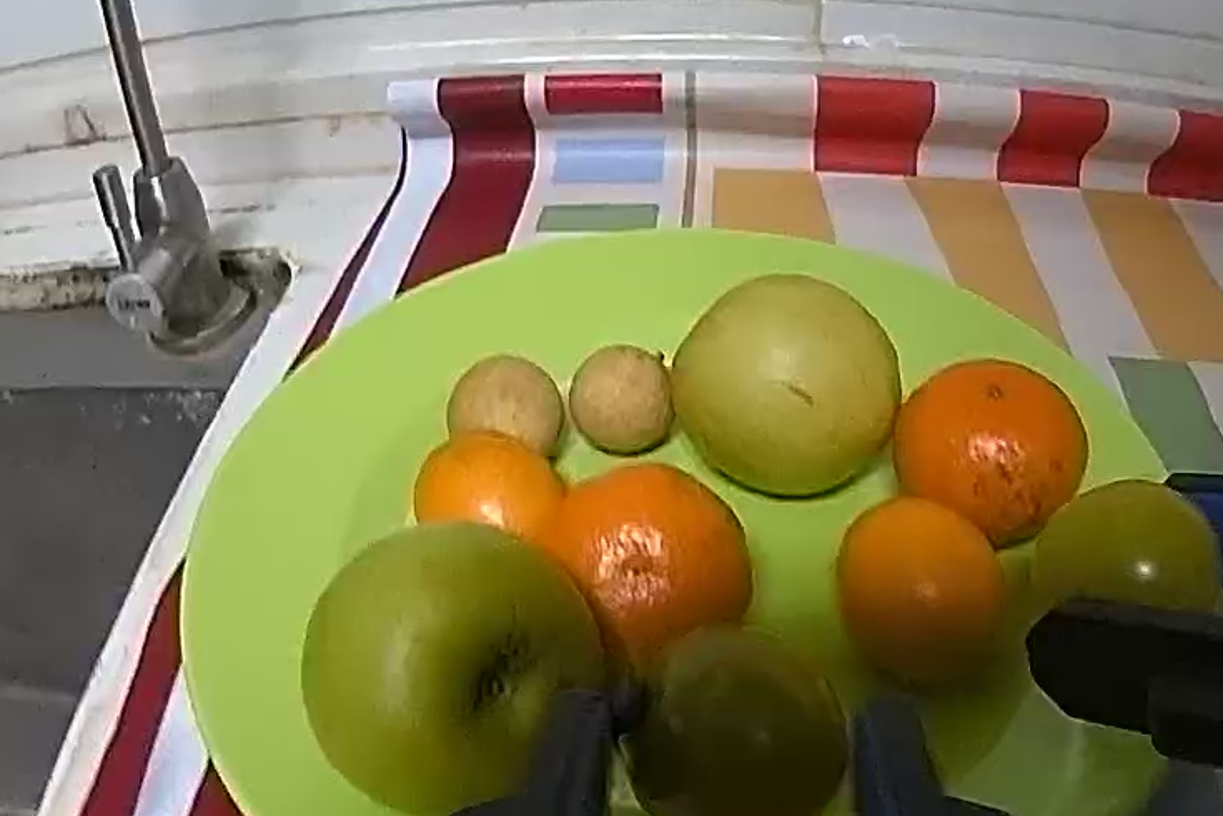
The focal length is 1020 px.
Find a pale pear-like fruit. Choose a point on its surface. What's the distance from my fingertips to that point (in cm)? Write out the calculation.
Where the fingertips would meet: pixel (727, 729), depth ≈ 13.1 cm
Pale pear-like fruit: pixel (784, 382), depth ≈ 21.4 cm
Ahead = object depth − fingertip depth = 21.4 − 13.1 = 8.3 cm
Right of the fingertips ≈ 1.2 cm
Down from the fingertips ≈ -5.2 cm
Total distance = √(ahead² + right² + down²) = √(8.3² + 1.2² + (-5.2)²) = 9.9 cm
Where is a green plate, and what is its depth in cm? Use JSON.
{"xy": [408, 398], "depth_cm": 24.8}
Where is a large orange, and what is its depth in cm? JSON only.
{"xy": [653, 565], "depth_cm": 18.2}
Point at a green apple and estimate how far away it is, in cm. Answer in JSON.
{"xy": [450, 663], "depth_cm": 14.6}
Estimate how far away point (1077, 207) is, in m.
0.360
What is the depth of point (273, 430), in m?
0.231
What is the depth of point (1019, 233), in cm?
34.2
